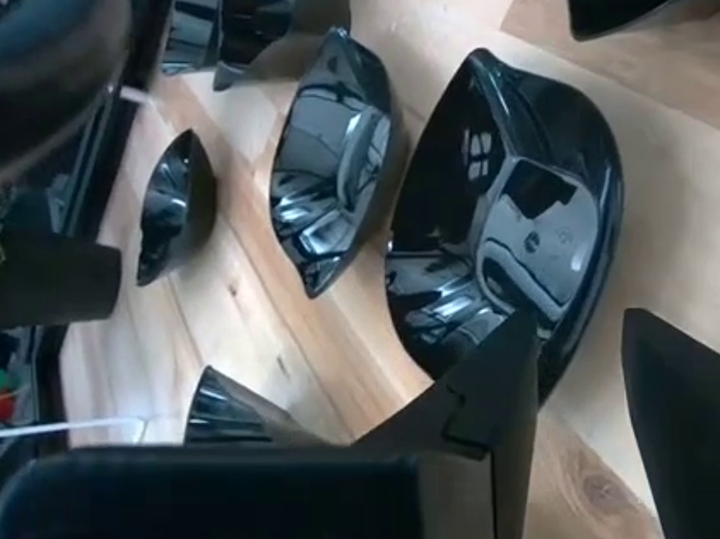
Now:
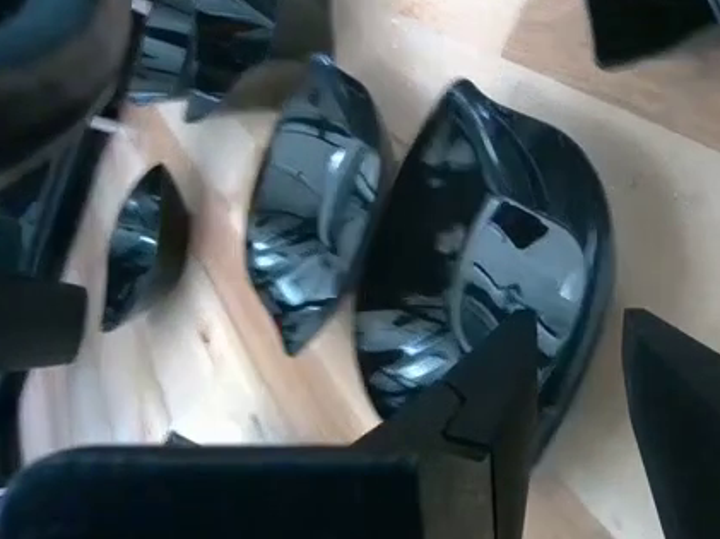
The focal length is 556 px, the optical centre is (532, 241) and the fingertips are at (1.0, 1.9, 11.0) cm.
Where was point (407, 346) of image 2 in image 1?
[439, 288]
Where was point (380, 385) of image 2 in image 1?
[416, 322]
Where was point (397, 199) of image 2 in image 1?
[421, 155]
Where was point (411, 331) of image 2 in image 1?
[441, 276]
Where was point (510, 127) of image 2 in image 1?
[521, 90]
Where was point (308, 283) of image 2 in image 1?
[331, 234]
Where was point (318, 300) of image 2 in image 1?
[340, 251]
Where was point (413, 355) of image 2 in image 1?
[445, 296]
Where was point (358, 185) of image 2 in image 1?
[368, 150]
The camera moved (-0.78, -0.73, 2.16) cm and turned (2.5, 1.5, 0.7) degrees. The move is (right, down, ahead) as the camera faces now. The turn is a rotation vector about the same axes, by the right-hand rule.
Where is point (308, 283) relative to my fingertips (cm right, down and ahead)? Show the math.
In image 1: (331, 234)
Lens distortion: small
Corrected for the turn = (331, 234) rotated by (-2.5, -1.5, -0.7) degrees = (314, 261)
Shift in y = 261 - 283 = -22 px
Pixels from centre = 261 - 241 = 20 px
Depth = (focal length * move down - pixels from centre * move ahead) / shift = (556 * (-0.73) - 20 * 2.16) / (-22) = (-405.88 - 43.2) / (-22) = -449.08 / (-22) = 20.4 cm
Right of the camera = (x - centre x) * depth / focal length = (308 - 532) * 20.4 / 556 = -8.2 cm
Down from the camera = (y - centre y) * depth / focal length = (283 - 241) * 20.4 / 556 = 1.5 cm
From the fingertips = (right, down, depth) - fingertips = (-8.2, 1.5, 20.4) - (1.0, 1.9, 11.0) = (-9.2, -0.4, 9.4) cm
Would the fingertips close on that exact spot? no
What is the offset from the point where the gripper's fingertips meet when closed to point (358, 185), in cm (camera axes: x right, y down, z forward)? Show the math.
In image 1: (368, 150)
Lens distortion: small
Corrected for the turn = (368, 150) rotated by (-2.5, -1.5, -0.7) degrees = (352, 176)
Shift in y = 176 - 185 = -9 px, too small to triangulate
Estimated depth: about 19.2 cm
Right of the camera = (x - centre x) * depth / focal length = (358 - 532) * 19.2 / 556 = -6.0 cm
Down from the camera = (y - centre y) * depth / focal length = (185 - 241) * 19.2 / 556 = -1.9 cm
From the fingertips = (right, down, depth) - fingertips = (-6.0, -1.9, 19.2) - (1.0, 1.9, 11.0) = (-7.0, -3.8, 8.2) cm
Would the fingertips close on that exact spot? no
